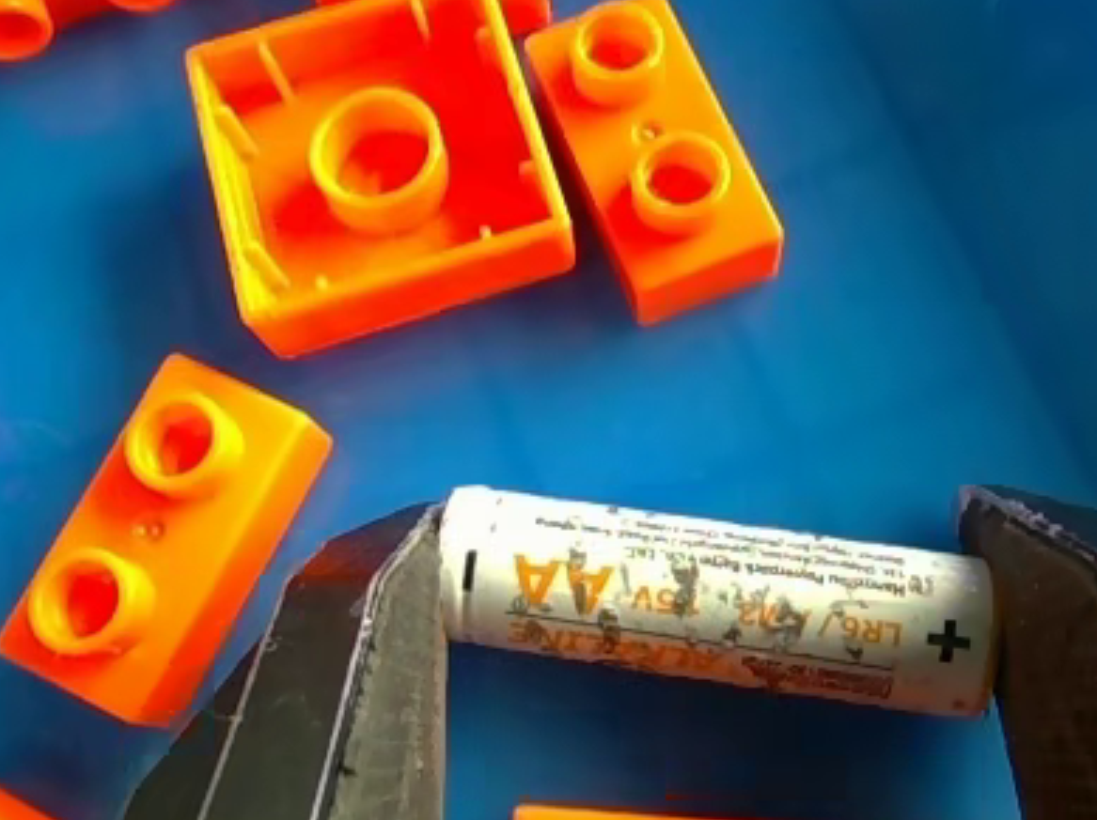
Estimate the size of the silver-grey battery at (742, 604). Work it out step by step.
Actual size ≈ 4.7 cm
Edges: (445, 561), (991, 641)
Size in the image = √((991 - 445)² + (641 - 561)²) = 552 px
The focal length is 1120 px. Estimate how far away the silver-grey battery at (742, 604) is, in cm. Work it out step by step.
Depth = focal length × actual size / size in the image = 1120 × 4.7 / 552 = 9.5 cm
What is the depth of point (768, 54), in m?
0.13
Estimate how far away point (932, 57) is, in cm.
12.4
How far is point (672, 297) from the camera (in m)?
0.11
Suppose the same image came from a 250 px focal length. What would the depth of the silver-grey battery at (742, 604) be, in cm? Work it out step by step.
Depth = focal length × actual size / size in the image = 250 × 4.7 / 552 = 2.1 cm
